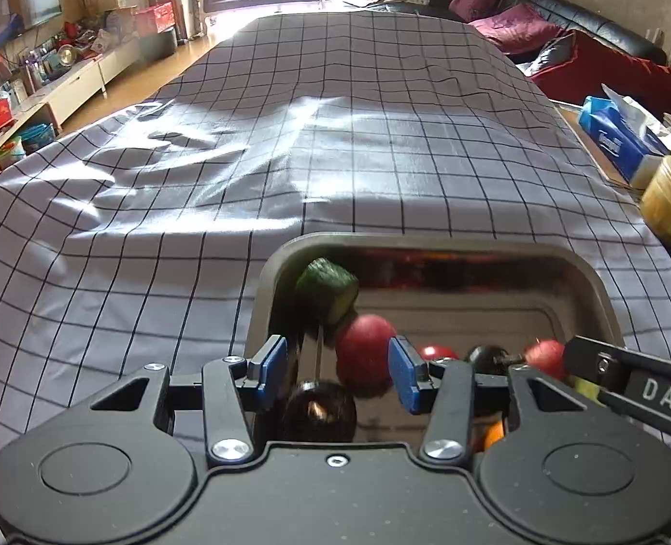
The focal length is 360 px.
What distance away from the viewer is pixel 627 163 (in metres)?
0.344

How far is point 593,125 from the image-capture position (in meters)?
0.400

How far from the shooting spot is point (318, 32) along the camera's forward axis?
515mm

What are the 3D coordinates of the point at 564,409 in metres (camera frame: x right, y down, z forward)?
(0.057, 0.035, 0.072)

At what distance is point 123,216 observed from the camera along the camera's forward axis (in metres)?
0.316

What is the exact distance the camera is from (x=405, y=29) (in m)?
0.518

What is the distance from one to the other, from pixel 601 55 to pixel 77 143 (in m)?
1.013

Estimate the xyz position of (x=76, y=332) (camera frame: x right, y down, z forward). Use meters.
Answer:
(-0.210, 0.051, 0.235)

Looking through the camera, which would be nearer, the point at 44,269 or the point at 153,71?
the point at 44,269

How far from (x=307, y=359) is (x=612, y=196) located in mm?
397

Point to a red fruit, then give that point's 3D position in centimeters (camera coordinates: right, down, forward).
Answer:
(365, 349), at (1.7, 4.4, 20.1)

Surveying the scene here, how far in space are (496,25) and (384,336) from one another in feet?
7.944

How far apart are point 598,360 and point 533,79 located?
0.771m

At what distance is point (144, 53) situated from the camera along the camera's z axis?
2.764m

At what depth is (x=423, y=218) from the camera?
295 millimetres

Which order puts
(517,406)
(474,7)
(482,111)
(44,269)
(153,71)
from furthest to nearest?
(153,71) → (474,7) → (482,111) → (44,269) → (517,406)

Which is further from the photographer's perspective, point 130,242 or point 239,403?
point 130,242

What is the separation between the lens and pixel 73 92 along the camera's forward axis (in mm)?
2026
